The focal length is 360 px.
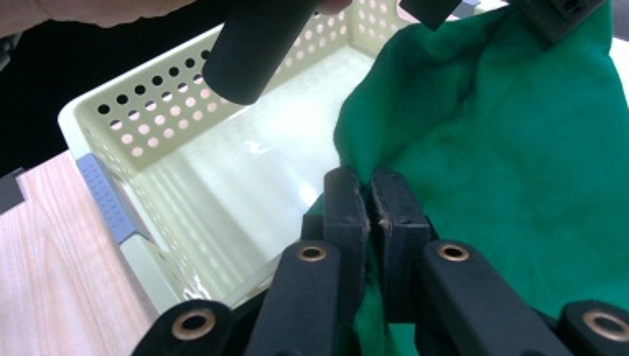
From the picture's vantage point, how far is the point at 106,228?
294 millimetres

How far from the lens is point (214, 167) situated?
315mm

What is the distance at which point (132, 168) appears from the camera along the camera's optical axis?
0.314 m

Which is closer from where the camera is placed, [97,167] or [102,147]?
[97,167]

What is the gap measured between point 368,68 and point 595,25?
25.2cm

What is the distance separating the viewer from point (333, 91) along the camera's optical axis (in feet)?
1.168

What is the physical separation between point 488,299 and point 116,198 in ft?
0.649

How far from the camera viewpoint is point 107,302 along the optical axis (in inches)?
10.03

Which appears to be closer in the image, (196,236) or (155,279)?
(155,279)

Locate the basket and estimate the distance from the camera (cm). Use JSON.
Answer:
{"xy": [193, 139], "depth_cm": 33.9}

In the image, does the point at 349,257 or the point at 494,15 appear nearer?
the point at 349,257

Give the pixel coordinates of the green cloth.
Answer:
(512, 154)

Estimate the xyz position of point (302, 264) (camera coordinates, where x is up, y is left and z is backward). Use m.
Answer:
(-0.016, 0.002, -0.067)

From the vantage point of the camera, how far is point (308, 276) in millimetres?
64

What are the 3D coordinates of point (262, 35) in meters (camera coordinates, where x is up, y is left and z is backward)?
(0.050, 0.018, -0.125)

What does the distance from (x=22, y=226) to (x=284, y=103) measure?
24.8cm

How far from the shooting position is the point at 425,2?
0.410 feet

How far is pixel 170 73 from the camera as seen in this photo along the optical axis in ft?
0.980
